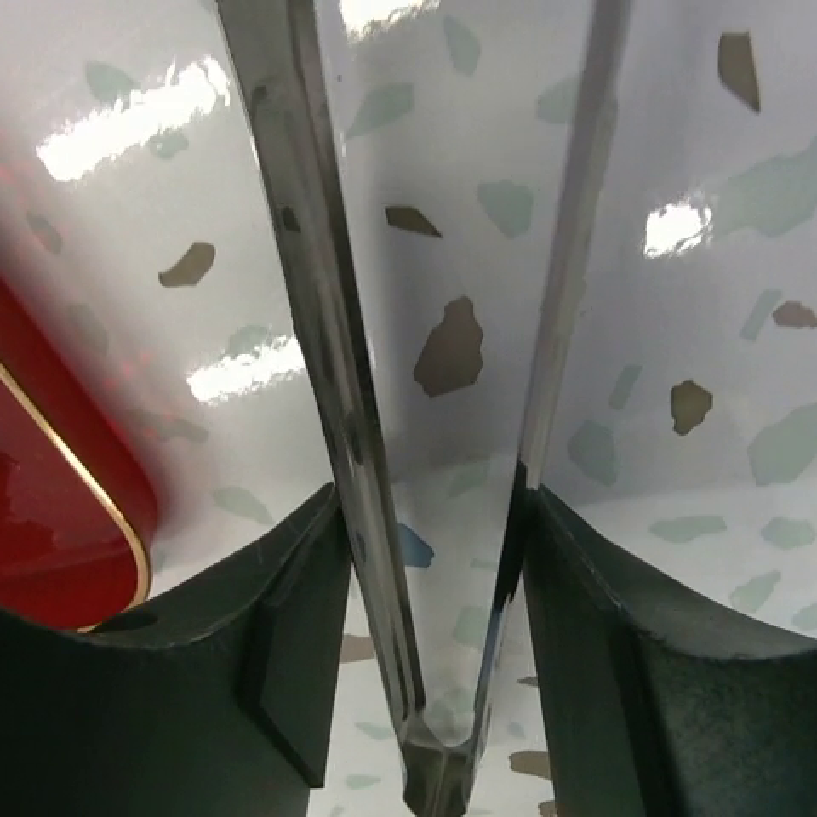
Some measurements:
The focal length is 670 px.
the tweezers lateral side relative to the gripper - Left.
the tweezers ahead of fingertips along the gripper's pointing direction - 3.3 cm.
